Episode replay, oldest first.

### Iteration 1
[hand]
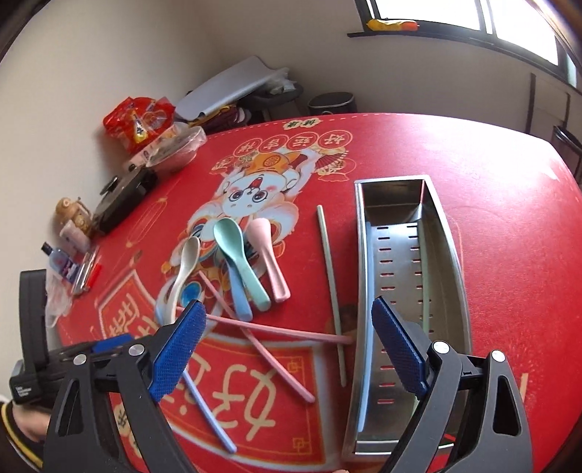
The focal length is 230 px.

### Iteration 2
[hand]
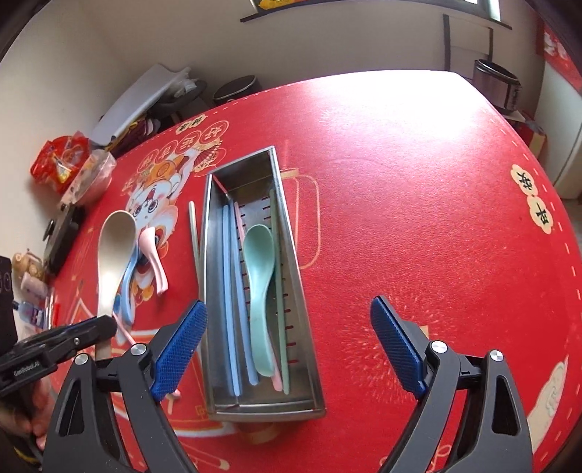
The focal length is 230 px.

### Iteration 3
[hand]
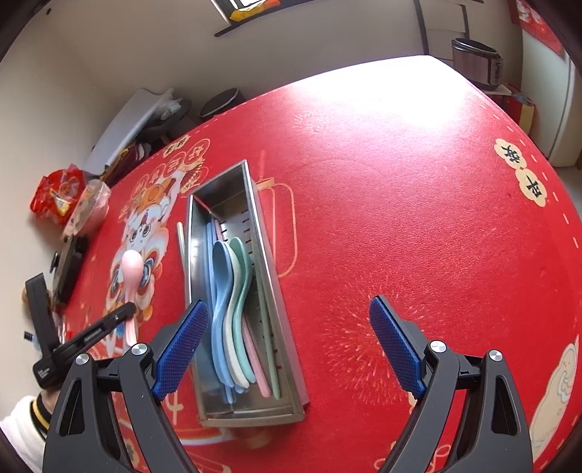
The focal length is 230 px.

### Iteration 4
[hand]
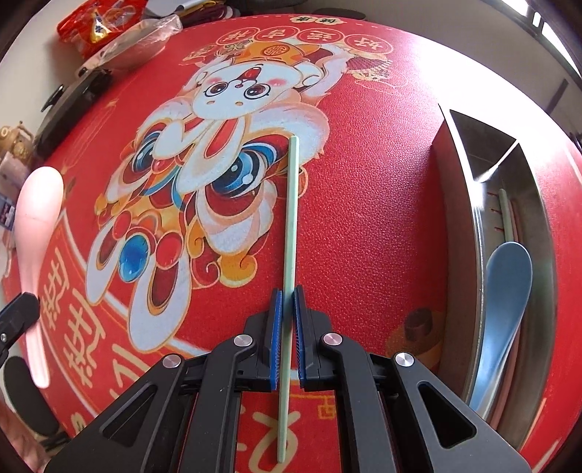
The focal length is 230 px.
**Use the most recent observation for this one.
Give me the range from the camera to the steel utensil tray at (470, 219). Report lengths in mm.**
95

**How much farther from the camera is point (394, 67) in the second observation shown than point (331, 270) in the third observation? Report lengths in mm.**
671

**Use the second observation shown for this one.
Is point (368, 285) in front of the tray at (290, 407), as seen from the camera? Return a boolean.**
False

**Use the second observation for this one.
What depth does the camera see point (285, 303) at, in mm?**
206

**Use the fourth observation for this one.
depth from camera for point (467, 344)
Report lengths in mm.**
77

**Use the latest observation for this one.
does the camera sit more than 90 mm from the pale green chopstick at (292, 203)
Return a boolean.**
True

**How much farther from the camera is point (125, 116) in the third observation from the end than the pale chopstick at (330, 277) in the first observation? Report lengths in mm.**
495

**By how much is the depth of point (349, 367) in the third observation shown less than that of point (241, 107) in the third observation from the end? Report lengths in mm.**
292

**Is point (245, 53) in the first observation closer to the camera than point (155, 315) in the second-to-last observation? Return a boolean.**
False

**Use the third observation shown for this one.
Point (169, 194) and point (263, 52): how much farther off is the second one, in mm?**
465

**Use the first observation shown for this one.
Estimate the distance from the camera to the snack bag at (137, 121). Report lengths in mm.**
603

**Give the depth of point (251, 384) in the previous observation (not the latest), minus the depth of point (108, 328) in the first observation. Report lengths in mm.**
-108

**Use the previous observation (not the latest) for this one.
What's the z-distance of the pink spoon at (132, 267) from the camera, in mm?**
266

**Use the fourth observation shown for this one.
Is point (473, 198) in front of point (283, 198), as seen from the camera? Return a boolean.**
True

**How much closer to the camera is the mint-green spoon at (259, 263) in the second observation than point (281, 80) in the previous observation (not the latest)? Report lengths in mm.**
800

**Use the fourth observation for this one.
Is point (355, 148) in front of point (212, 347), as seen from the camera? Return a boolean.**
False

